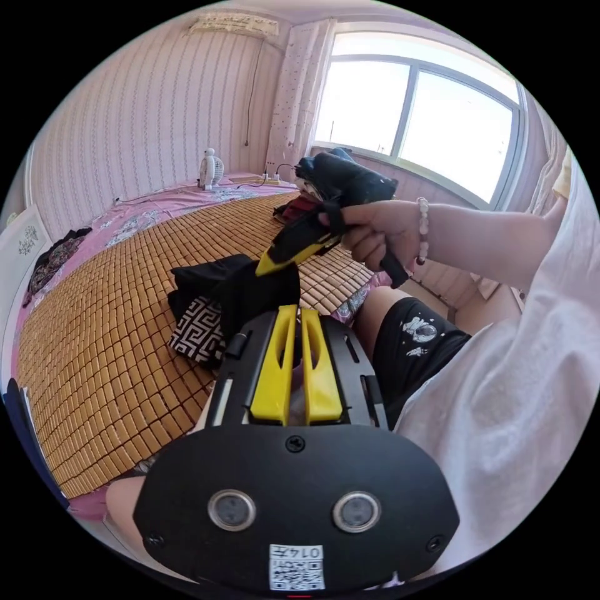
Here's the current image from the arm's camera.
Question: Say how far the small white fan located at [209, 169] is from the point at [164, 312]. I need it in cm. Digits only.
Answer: 129

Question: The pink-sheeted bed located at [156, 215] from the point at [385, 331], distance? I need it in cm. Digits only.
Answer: 126

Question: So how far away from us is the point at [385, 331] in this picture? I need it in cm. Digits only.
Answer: 37

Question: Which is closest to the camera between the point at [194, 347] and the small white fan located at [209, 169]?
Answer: point at [194, 347]

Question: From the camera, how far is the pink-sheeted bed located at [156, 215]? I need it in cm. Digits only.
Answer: 74

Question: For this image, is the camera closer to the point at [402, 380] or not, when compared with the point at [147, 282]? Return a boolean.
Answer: True

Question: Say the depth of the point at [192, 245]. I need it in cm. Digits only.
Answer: 55

